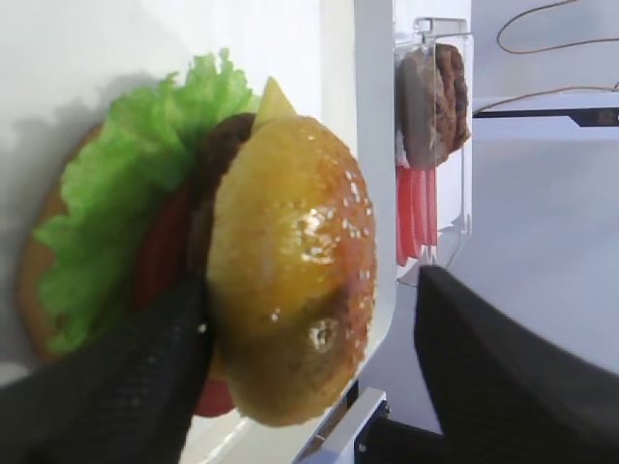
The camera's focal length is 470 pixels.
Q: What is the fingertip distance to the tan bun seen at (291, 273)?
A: Distance is 2.0 centimetres.
